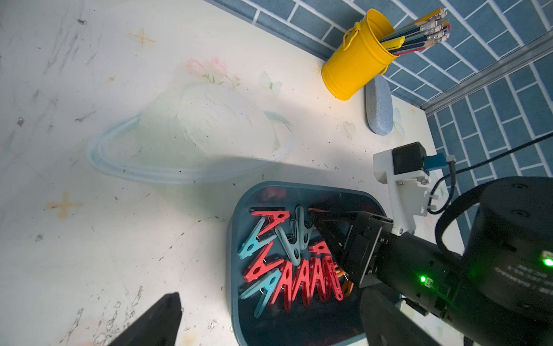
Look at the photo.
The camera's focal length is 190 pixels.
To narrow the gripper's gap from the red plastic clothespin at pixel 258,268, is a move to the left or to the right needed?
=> left
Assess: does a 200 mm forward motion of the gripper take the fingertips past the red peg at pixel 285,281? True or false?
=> True
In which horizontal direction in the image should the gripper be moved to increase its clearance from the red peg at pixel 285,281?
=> left
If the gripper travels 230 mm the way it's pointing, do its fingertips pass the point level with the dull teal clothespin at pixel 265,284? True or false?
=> True
